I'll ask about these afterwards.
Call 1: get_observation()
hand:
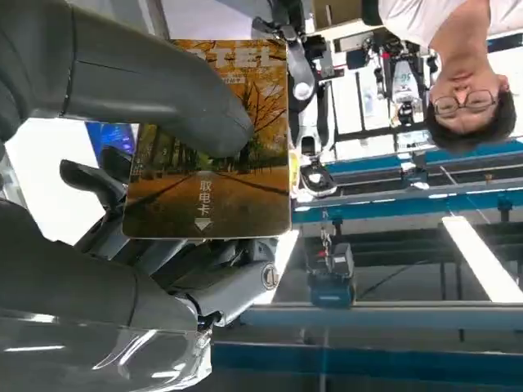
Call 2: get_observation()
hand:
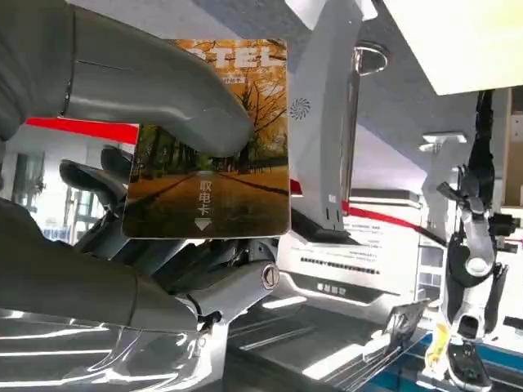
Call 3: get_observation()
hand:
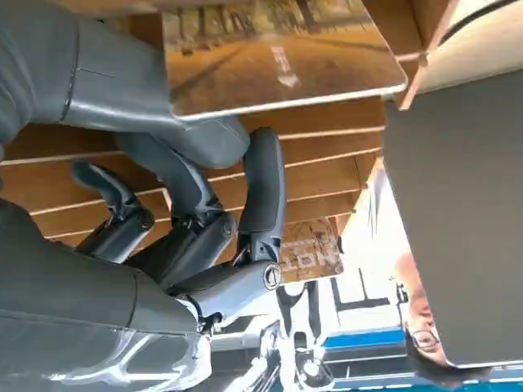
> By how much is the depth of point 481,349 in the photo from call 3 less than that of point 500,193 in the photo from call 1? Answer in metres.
3.72 meters.
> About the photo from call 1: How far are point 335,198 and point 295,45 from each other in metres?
Approximately 2.96 meters.
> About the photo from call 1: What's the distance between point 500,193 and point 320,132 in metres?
Approximately 3.08 meters.
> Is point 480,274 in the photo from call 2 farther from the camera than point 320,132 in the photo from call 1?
No.
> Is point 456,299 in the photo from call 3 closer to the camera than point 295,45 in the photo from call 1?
Yes.
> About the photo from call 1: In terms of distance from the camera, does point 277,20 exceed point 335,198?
No.
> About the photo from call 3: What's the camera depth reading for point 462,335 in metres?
Approximately 0.26 meters.
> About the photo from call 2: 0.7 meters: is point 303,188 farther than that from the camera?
Yes.
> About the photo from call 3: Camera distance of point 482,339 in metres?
Approximately 0.25 meters.
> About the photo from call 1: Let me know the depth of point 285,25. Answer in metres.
Approximately 1.77 meters.
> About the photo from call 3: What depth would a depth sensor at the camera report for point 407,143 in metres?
Approximately 0.35 meters.
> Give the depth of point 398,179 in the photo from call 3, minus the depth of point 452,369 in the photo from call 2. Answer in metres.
-1.54 meters.
